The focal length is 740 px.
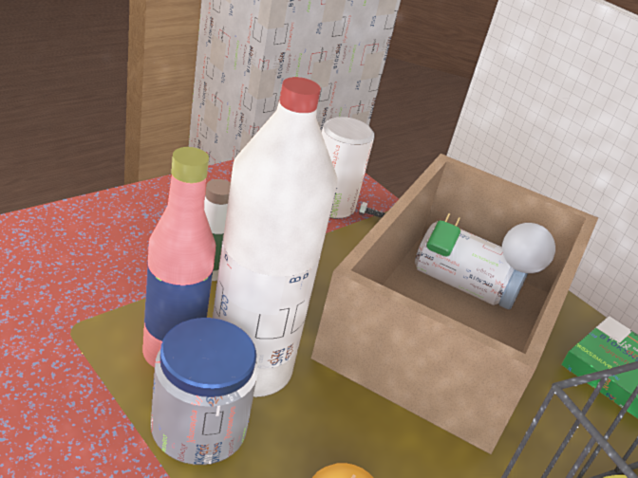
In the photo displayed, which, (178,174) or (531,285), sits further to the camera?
(531,285)

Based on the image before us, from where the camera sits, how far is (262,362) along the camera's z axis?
2.255 feet

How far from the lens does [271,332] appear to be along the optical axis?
0.664 metres

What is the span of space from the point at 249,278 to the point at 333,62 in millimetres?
1403

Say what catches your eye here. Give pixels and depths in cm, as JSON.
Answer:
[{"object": "box", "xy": [622, 350], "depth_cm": 83.9}, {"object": "bottle", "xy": [179, 253], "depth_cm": 63.5}, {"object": "charger", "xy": [443, 238], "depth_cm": 85.7}, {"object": "ball", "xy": [529, 248], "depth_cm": 81.0}]

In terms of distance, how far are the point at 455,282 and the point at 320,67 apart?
1162 millimetres

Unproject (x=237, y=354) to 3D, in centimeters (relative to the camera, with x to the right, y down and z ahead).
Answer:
(-6.8, 9.7, 61.5)

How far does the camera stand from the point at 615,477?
660 millimetres

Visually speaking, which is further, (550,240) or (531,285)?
(531,285)

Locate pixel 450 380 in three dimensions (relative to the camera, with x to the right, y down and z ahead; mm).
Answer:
(123, 133, 696)

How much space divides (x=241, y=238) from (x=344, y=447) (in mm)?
227

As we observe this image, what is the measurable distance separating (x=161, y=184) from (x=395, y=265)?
32.8cm

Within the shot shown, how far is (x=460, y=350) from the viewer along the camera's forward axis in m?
0.673

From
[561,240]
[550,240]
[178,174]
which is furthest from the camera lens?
[561,240]

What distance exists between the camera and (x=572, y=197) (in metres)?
1.246

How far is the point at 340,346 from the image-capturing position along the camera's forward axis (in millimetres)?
743

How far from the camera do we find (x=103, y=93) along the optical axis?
2784 mm

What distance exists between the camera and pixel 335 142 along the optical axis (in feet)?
3.002
